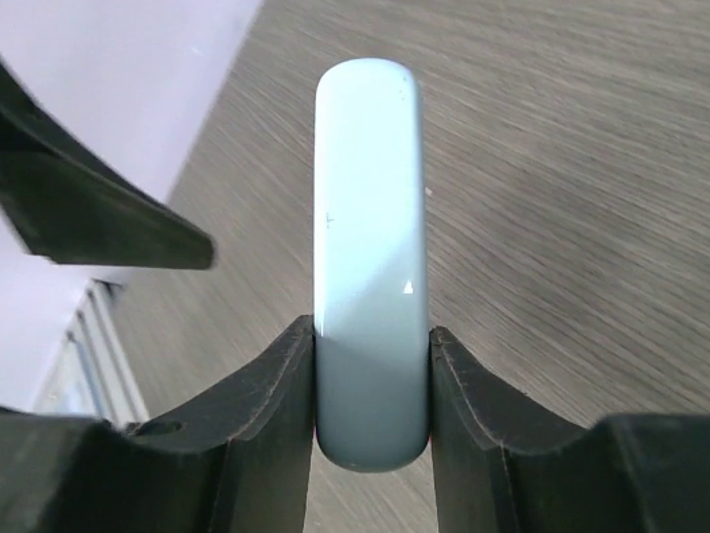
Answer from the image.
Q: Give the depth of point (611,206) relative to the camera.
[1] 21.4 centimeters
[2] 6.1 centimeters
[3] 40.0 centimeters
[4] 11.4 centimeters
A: 1
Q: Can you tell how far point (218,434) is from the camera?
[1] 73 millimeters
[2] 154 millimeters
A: 1
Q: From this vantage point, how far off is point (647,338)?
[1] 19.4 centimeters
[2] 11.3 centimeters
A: 1
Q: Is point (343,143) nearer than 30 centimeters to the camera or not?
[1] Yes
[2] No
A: 1
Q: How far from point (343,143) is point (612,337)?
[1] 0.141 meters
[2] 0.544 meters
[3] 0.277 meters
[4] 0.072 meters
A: 1
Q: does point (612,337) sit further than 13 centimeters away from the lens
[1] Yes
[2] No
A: 1
